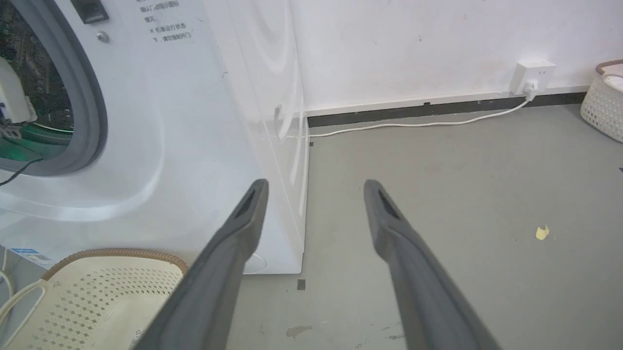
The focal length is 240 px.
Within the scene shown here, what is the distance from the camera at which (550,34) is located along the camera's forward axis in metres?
0.619

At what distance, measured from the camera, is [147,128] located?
0.253 meters

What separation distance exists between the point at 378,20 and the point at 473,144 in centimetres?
43.8

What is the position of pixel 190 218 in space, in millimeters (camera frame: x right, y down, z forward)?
(-168, 64, 336)

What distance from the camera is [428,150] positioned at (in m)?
0.688

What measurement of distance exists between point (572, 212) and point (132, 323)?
953 millimetres

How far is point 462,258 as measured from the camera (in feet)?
1.530

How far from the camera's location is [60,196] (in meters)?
0.349

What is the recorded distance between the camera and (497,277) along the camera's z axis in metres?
0.431

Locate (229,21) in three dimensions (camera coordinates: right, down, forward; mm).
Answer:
(-68, -130, 201)

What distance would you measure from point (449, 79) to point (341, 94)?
327 millimetres

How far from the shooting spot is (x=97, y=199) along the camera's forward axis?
0.348 metres

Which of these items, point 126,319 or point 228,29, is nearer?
point 228,29

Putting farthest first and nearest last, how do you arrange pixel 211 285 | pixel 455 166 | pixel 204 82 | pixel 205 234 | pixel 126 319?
pixel 455 166, pixel 126 319, pixel 205 234, pixel 204 82, pixel 211 285

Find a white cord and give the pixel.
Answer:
(413, 124)

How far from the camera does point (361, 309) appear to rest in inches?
16.98

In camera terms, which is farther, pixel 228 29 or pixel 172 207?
pixel 172 207

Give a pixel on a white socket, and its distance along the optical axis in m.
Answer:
(533, 76), 0.670 m

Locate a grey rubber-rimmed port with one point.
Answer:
(92,96)

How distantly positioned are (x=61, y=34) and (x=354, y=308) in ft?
1.740
